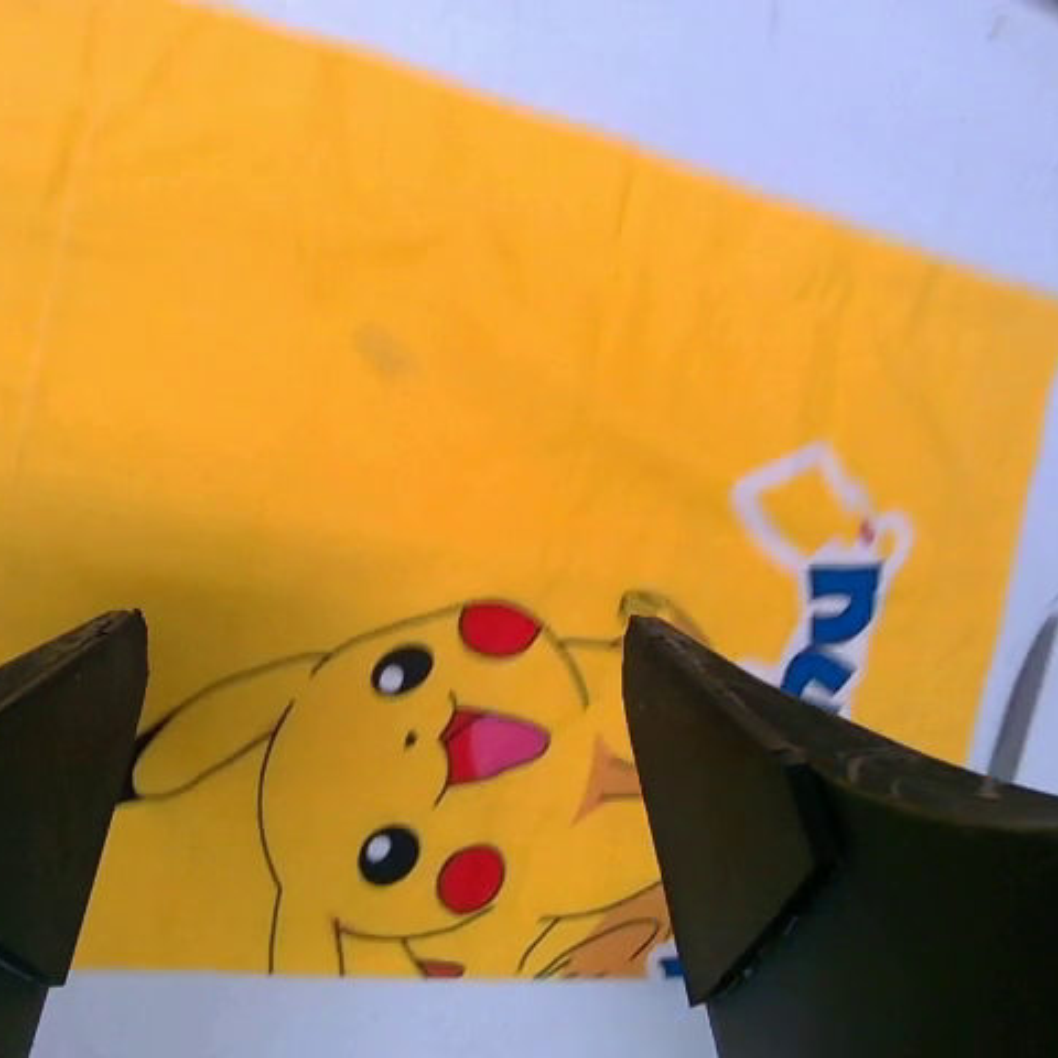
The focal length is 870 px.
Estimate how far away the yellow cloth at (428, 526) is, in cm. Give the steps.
Real span: about 38.8 cm
Opposite edges: (327, 972), (523, 115)
Span in the image = sqrt((523 - 327)^2 + (972 - 115)^2) = 879 px
Depth = focal length * real span / span in the image = 870 * 38.8 / 879 = 38.4 cm
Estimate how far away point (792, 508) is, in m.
0.429
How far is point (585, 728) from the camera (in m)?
0.413
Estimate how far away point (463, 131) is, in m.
0.357
